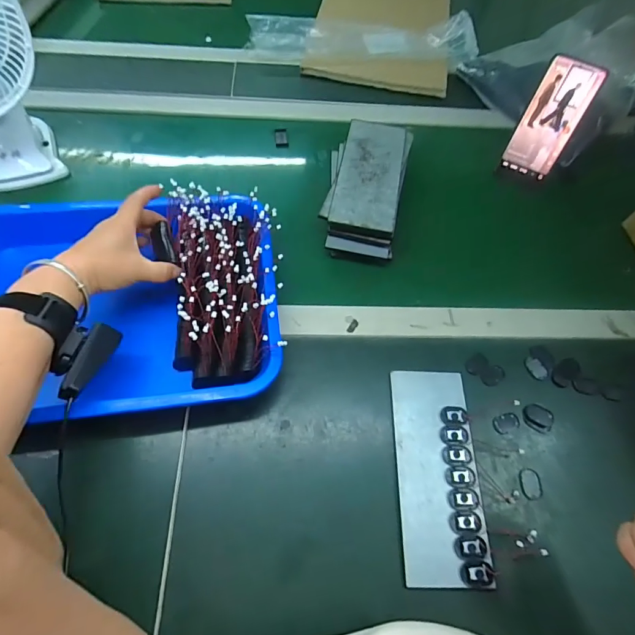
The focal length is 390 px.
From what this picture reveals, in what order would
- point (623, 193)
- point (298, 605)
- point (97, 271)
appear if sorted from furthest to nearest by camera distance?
point (623, 193)
point (97, 271)
point (298, 605)

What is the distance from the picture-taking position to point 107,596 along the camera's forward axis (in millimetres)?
316

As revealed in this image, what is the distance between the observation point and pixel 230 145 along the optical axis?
0.608 meters

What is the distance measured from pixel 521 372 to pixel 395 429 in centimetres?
16.6

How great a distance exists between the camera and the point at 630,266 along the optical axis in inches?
20.61

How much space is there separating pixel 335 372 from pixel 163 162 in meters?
0.406

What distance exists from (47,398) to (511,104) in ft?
2.460

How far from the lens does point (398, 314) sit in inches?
18.33

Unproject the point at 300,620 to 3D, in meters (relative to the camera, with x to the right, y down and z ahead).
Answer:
(-0.015, 0.253, 0.324)

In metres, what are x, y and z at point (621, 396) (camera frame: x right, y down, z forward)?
(0.334, 0.086, 0.426)

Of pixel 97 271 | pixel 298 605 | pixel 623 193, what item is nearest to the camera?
pixel 298 605

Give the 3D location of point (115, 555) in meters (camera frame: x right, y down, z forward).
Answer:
(-0.172, 0.203, 0.332)

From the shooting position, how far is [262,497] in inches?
14.63

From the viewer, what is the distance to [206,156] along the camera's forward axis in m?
0.588

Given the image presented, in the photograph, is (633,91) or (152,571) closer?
(152,571)

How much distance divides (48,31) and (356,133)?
681mm

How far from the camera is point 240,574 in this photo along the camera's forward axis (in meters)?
0.342

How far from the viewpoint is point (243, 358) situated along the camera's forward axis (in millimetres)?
400

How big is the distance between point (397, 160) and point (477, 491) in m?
0.417

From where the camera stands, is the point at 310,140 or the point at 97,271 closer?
the point at 97,271

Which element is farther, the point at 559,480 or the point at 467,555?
the point at 559,480

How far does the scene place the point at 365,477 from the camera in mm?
381

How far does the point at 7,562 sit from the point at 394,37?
0.900m
